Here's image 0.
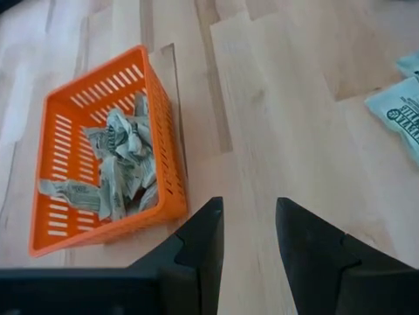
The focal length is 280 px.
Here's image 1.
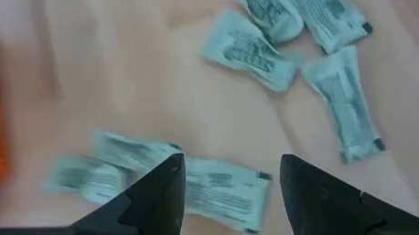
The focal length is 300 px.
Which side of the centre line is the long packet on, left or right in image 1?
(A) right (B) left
(A)
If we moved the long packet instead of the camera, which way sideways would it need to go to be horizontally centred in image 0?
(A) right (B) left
(B)
